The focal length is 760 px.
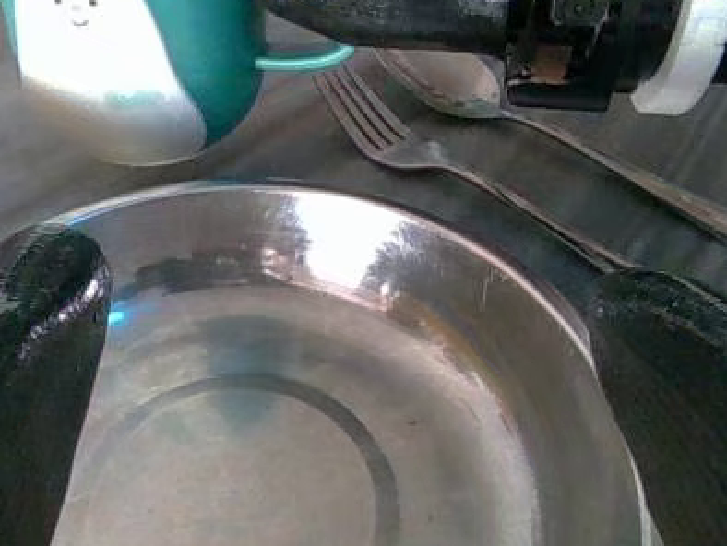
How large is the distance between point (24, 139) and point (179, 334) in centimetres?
12.6

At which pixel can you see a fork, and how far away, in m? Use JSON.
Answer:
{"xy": [443, 163], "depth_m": 0.262}

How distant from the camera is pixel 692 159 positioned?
277 millimetres

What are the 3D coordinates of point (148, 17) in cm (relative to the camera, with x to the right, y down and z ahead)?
(-5.4, -6.4, 18.2)

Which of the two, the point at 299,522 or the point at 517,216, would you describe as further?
the point at 517,216

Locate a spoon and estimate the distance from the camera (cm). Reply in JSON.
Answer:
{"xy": [628, 174], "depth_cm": 26.3}

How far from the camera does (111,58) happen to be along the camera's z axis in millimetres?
188

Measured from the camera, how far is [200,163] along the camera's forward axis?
0.848 ft

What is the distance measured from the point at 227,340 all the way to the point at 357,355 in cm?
3.4

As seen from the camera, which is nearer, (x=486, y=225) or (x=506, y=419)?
(x=506, y=419)

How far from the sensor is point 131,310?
0.188 m

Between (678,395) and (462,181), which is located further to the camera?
(462,181)

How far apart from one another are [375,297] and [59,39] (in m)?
0.107

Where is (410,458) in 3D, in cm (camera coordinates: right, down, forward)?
(1.0, 4.3, 17.7)

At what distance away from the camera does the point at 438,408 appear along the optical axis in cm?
18.6

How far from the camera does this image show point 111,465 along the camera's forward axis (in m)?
0.168

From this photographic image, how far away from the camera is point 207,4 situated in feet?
0.611

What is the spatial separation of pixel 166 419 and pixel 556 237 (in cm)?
13.2

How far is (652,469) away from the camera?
88 millimetres
